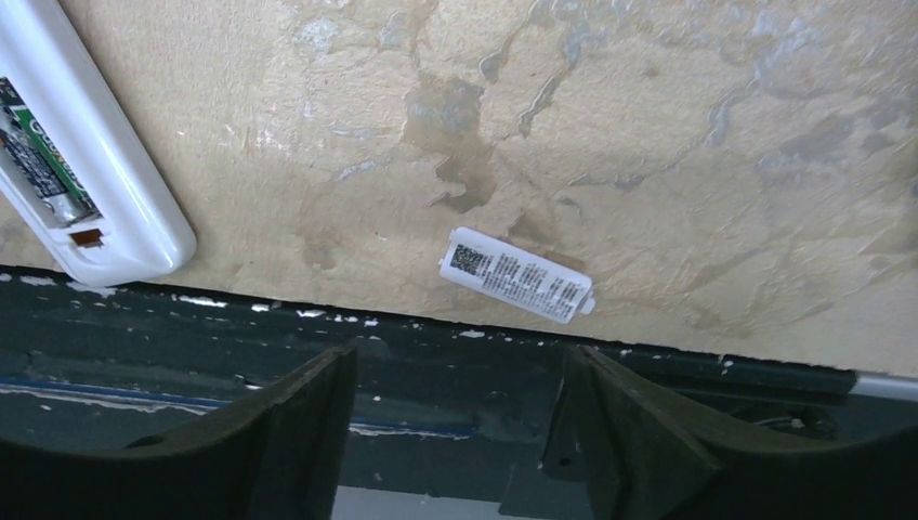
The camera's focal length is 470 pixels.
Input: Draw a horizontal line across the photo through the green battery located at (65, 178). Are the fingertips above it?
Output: No.
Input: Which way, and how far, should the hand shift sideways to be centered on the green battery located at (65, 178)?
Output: About 12.8 cm left.
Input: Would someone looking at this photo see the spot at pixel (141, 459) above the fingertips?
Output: No.
